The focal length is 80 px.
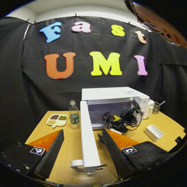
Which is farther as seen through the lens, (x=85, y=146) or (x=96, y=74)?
(x=96, y=74)

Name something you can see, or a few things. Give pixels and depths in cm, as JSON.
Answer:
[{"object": "open door", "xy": [88, 135], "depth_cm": 15.9}]

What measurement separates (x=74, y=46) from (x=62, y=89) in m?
0.494

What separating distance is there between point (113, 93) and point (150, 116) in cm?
46.8

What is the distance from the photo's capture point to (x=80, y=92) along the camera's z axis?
787mm

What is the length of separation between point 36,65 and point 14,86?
1.021ft

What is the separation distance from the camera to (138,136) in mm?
389

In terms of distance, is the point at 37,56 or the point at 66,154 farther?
the point at 37,56

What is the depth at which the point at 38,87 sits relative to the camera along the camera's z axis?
2.160ft

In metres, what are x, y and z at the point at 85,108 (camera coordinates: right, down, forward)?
(-0.031, 0.063, 0.302)

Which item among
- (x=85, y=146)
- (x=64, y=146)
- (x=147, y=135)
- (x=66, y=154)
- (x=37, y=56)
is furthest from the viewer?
(x=37, y=56)

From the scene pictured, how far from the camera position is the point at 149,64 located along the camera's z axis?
0.850 meters

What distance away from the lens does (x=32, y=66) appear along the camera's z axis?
1.965 feet

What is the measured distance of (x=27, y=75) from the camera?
1.934 ft

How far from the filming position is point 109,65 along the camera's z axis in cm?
80.6

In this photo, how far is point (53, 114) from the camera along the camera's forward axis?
593mm

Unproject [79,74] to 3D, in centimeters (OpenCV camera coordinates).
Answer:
(-13.1, -20.6, 75.8)

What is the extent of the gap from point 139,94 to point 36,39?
3.565ft
